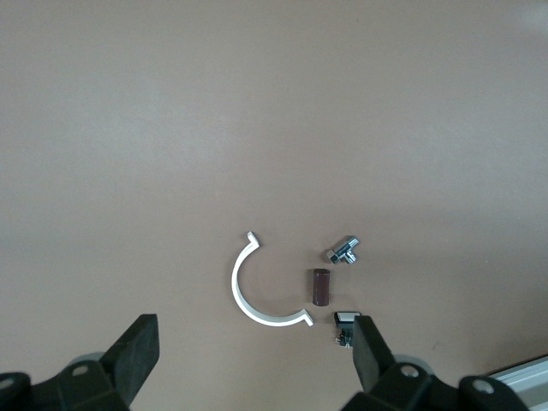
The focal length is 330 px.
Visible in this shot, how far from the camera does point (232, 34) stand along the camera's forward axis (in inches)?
21.70

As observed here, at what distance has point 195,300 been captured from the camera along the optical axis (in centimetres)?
60.6

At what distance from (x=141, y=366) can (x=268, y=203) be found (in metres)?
0.46

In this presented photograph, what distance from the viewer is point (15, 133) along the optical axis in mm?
564

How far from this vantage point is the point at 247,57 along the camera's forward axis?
1.825 feet

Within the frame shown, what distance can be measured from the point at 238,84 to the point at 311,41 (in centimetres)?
14.2

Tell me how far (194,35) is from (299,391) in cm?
66.9

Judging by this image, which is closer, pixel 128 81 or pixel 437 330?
pixel 128 81

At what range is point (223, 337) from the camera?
0.61 metres

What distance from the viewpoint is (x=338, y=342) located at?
0.61 metres

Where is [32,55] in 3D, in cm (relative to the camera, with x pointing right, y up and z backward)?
(-40.6, 25.7, -54.9)

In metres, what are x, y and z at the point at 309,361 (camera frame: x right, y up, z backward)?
(0.062, -0.288, -0.624)

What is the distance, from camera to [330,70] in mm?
561

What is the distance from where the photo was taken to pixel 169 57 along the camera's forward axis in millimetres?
554

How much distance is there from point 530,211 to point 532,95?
0.20m
